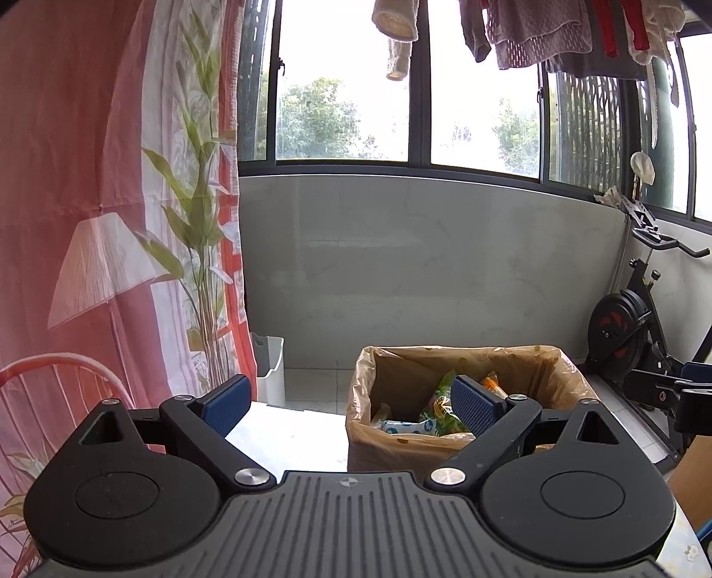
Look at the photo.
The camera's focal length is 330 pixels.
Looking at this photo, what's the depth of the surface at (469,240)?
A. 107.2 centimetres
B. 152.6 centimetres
B
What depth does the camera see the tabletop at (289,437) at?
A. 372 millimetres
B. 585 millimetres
B
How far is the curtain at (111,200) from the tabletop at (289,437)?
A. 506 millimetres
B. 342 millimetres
A
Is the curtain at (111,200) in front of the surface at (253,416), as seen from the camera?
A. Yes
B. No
A
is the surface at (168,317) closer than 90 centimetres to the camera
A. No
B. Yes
B
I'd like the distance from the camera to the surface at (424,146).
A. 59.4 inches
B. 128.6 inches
A
